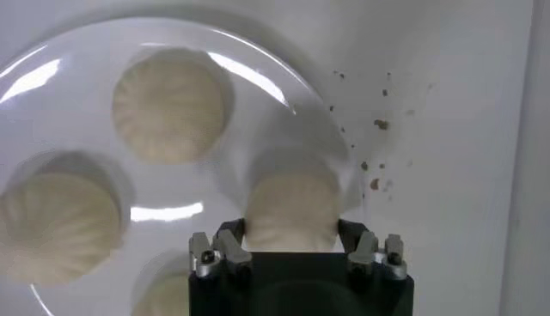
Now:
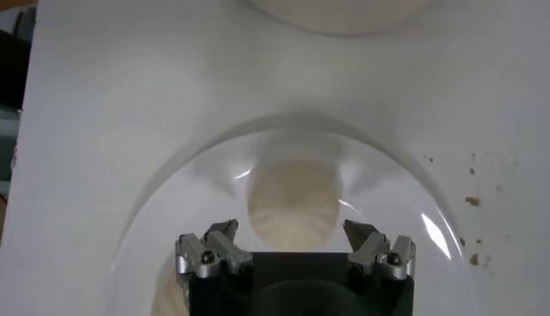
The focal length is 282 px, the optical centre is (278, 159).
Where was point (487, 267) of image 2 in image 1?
[387, 192]
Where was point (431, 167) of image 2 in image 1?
[341, 84]
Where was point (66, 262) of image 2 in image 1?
out of view
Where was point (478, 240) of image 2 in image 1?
[381, 165]
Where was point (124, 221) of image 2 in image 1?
out of view
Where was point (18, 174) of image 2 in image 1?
out of view
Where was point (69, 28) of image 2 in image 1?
out of view
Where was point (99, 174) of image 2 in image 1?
out of view
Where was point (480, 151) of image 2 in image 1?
[395, 70]
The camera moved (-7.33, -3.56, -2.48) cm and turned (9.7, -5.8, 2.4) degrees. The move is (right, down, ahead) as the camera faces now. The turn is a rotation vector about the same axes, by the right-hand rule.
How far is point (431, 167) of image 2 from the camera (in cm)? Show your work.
Same point in image 1: (341, 84)
Lens distortion: small
Corrected for the turn = (341, 84) rotated by (-9.7, 5.8, -2.4) degrees = (367, 129)
Disparity in x = 367 − 431 = -64 px
Pixels from centre = 367 − 278 = 89 px
Depth = (focal length × move right − pixels from centre × move ahead) / disparity = (282 × (-7.33) − 89 × (-2.48)) / (-64) = (-2067.06 − (-220.72)) / (-64) = -1846.34 / (-64) = 28.8 cm
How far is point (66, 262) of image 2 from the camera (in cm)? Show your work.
Same point in image 1: out of view, so can't triangulate
Depth ≈ 25.9 cm
